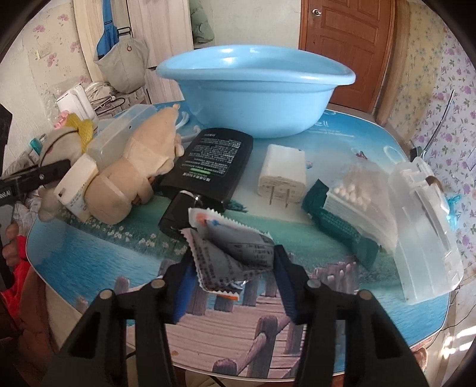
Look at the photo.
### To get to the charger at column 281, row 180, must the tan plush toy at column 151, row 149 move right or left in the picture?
Right.

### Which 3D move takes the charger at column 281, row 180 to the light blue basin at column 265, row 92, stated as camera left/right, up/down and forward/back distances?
Left by 1.0 centimeters; up by 7.5 centimeters; back by 0.4 centimeters.

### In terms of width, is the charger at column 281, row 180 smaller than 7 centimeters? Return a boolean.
True

